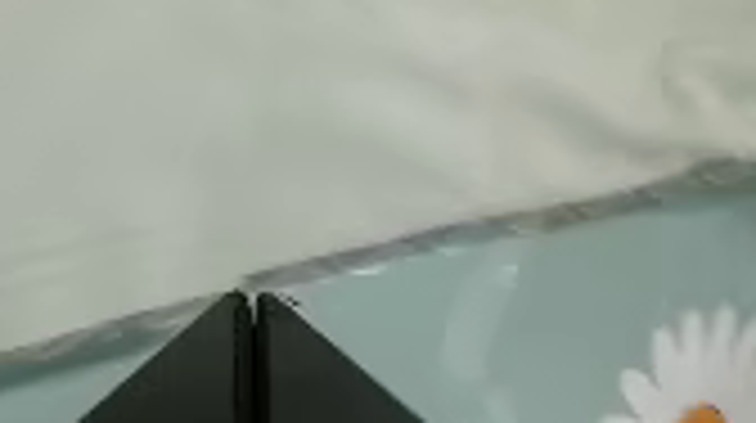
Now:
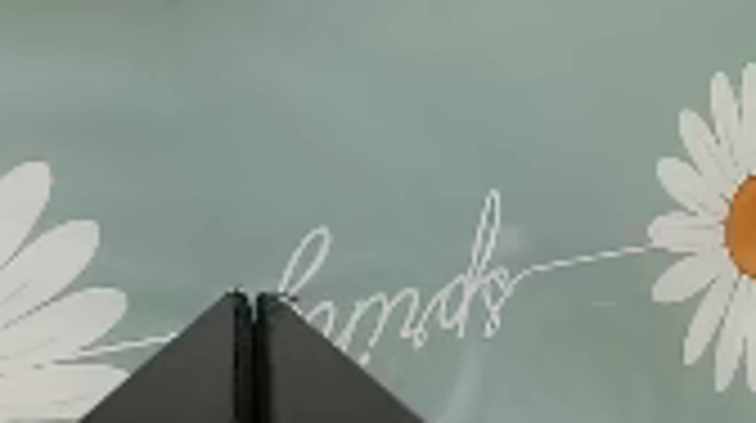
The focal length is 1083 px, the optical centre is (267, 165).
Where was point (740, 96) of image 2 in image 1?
[686, 347]
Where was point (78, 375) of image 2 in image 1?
out of view
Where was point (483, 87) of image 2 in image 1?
[444, 409]
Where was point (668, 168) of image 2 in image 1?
out of view
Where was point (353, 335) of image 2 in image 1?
out of view
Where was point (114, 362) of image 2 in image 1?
out of view
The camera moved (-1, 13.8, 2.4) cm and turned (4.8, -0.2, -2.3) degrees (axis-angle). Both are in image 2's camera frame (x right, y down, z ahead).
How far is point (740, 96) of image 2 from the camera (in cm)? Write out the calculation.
Match in image 1: (686, 347)
Lens distortion: small
Without the rotation = (686, 347) rotated by (-4.8, 0.2, 2.3) degrees = (689, 459)
Parallax in y = 459 - 96 = 363 px
Pixels from centre = 459 - 165 = 294 px
Depth = (focal length * move down - pixels from centre * move ahead) / parallax = (1083 * 13.8 - 294 * 2.4) / 363 = (14945.4 - 705.6) / 363 = 14239.8 / 363 = 39.2 cm
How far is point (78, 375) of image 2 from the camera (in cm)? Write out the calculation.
Match in image 1: out of view, so can't triangulate
Estimated depth: about 26.5 cm
